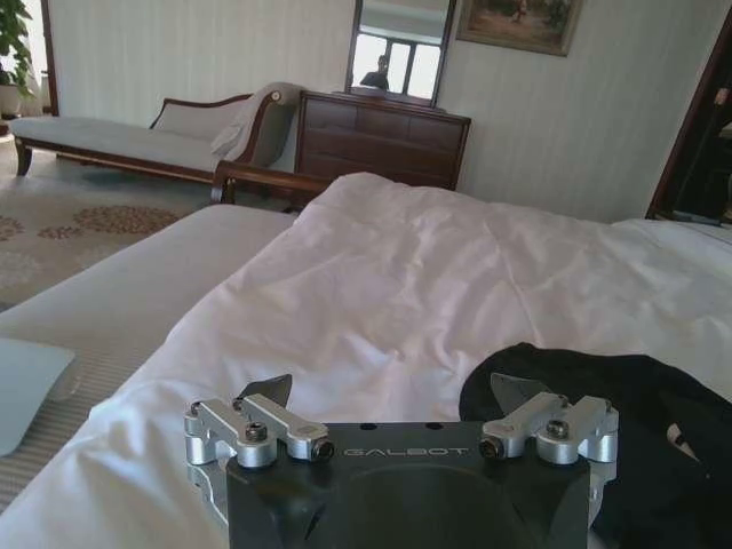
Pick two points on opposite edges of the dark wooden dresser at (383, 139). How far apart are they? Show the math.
Real size: about 111.2 cm
Edge pixels: (299, 132), (463, 147)
Apparent size = sqrt((463 - 299)^2 + (147 - 132)^2) = 165 px
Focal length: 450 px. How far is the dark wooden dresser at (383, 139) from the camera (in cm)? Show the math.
Distance = focal length * real size / apparent size = 450 * 111.2 / 165 = 303.3 cm
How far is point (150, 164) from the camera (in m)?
2.969
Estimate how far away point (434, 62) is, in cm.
322.6
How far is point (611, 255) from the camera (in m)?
1.202
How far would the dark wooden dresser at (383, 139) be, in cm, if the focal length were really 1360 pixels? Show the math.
Distance = focal length * real size / apparent size = 1360 * 111.2 / 165 = 916.6 cm
